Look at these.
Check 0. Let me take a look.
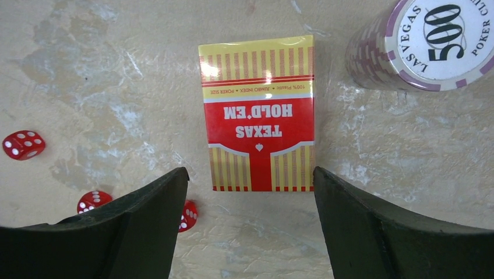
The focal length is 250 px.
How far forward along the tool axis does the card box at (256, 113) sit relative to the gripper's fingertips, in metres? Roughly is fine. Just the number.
0.03

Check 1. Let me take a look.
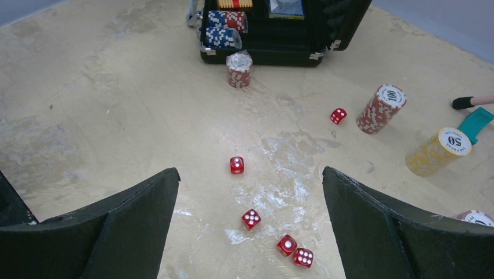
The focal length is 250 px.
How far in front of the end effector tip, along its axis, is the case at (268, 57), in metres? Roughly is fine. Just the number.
0.31

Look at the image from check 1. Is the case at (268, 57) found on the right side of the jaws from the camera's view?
Yes.

